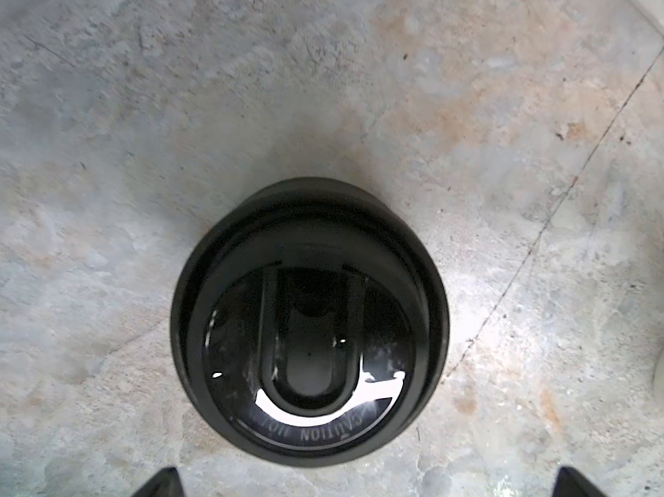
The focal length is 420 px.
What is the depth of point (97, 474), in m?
0.196
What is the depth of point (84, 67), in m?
0.152
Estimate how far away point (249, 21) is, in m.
0.152
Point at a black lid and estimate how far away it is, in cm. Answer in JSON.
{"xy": [310, 321], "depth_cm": 12.4}
